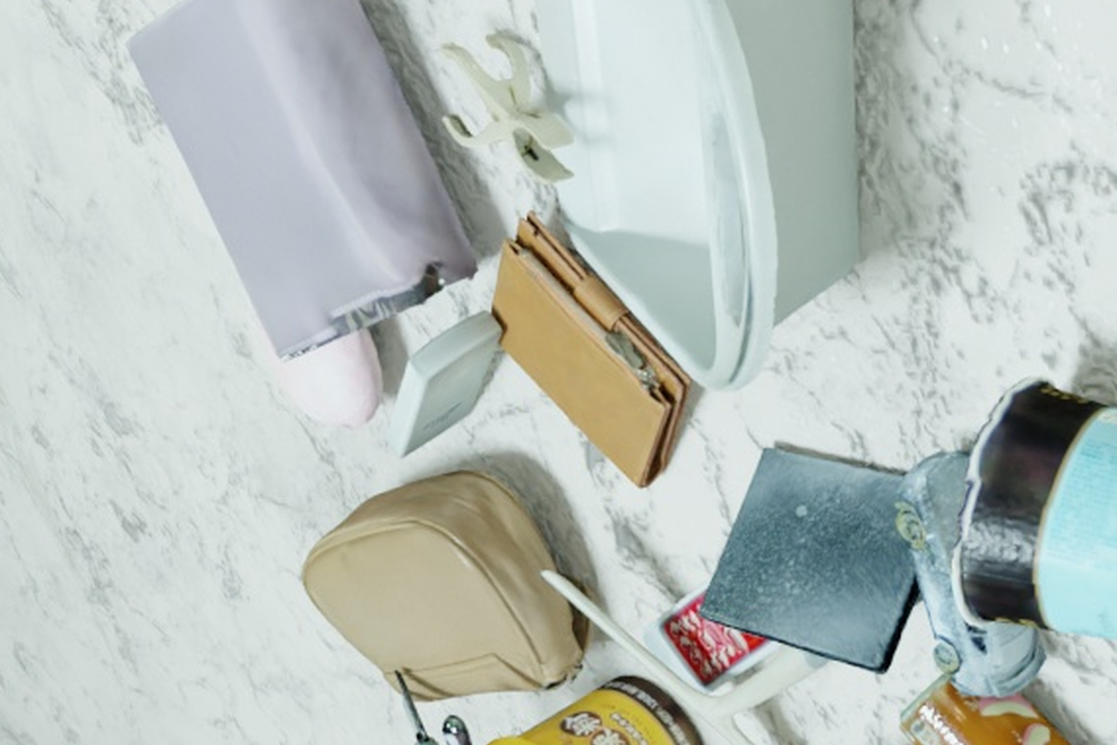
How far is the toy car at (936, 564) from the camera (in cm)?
84.8
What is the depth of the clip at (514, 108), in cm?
89.7
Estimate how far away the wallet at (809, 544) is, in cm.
89.5
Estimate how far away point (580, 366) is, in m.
0.959
